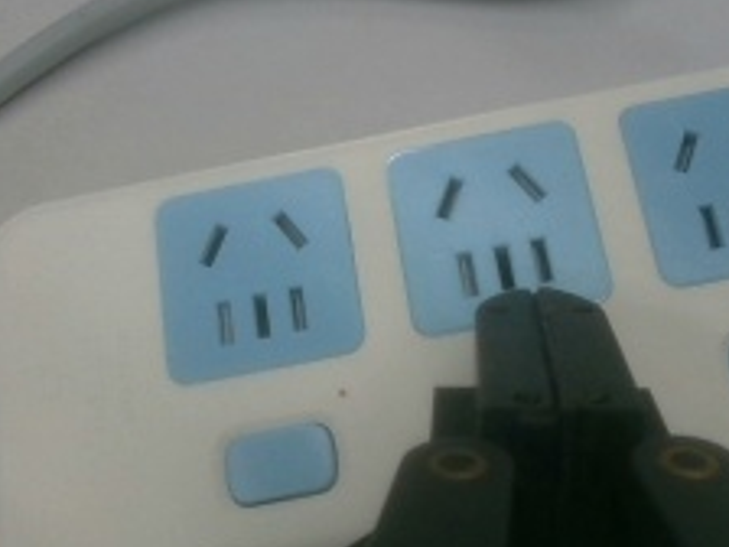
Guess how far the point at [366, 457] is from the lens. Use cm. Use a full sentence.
In camera coordinates, the point at [366, 457] has a depth of 11.3 cm.

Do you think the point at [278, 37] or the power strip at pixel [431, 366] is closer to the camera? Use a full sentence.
Of the point at [278, 37] and the power strip at pixel [431, 366], nearest the camera position is the power strip at pixel [431, 366].

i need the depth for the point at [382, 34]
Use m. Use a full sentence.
The point at [382, 34] sits 0.169 m from the camera.

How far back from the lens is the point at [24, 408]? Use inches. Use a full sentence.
Along the camera's viewing axis, the point at [24, 408] is 5.0 in out.

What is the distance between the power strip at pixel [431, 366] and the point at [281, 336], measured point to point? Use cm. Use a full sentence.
Taking depth into account, the power strip at pixel [431, 366] and the point at [281, 336] are 2.6 cm apart.

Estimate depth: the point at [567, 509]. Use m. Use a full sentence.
The point at [567, 509] has a depth from the camera of 0.076 m.

